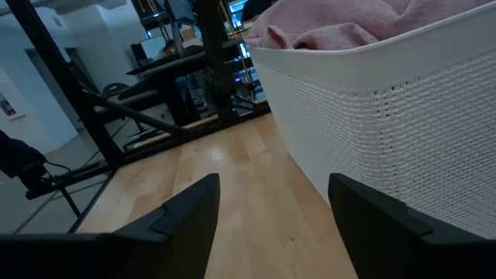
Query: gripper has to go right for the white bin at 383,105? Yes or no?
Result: Yes.
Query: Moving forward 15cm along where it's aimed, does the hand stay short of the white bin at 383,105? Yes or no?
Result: No.
